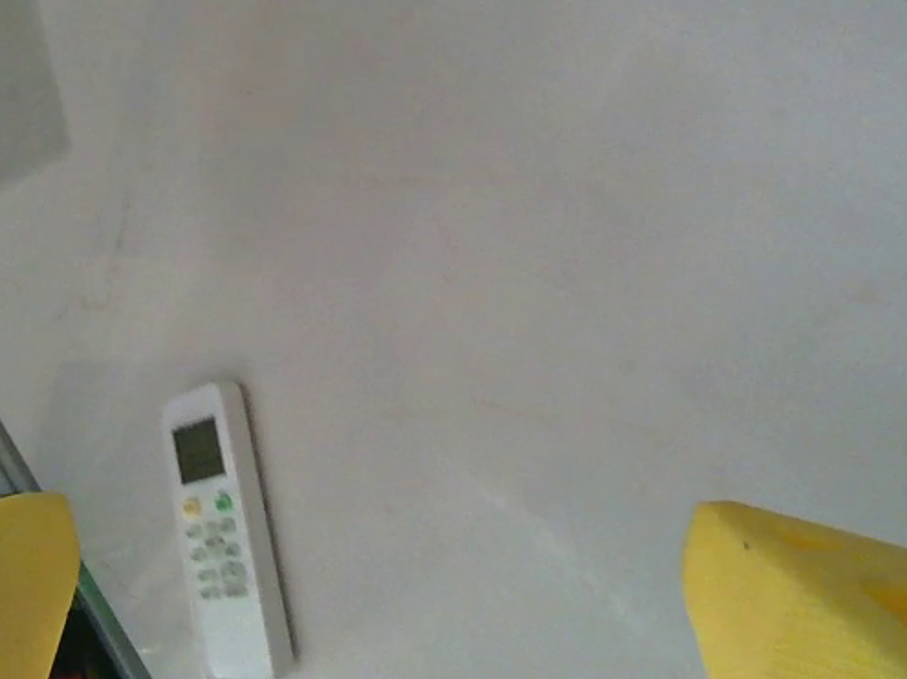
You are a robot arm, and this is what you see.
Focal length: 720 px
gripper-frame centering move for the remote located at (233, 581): Left by 0.064 meters; down by 0.194 meters.
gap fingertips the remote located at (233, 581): 0.257 meters.
